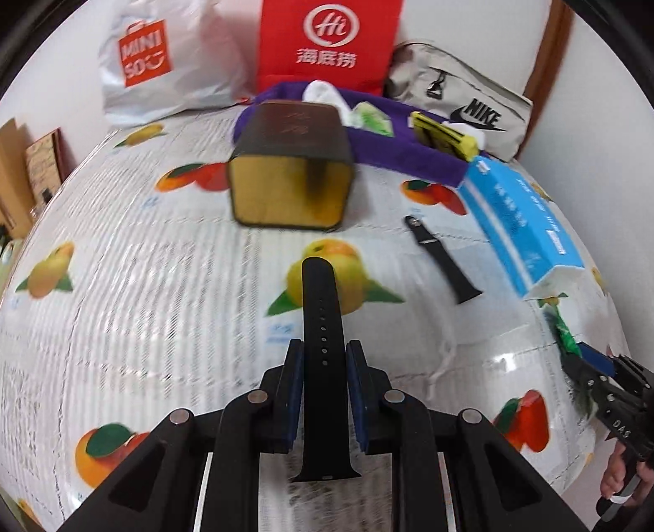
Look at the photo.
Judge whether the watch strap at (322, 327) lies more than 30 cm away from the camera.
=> no
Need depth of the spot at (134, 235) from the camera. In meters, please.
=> approx. 0.162 m
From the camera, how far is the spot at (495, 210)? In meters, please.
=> approx. 0.217 m
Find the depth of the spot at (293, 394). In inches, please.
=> approx. 3.2 in
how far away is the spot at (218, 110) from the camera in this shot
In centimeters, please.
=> approx. 32.8 cm
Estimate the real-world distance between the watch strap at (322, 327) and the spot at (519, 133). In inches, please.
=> approx. 23.8 in
